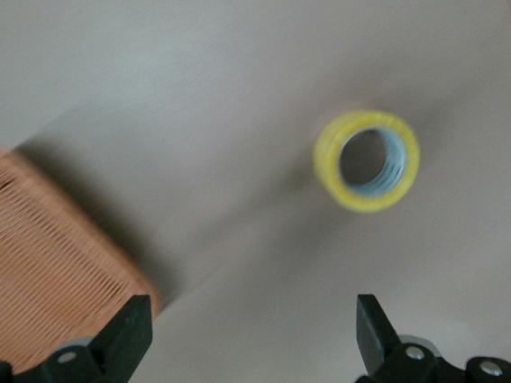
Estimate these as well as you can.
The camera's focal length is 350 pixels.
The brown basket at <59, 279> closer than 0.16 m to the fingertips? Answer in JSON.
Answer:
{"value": false}
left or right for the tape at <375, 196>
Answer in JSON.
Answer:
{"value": "right"}
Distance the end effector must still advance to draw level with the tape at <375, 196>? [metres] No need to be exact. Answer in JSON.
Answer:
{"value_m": 0.24}
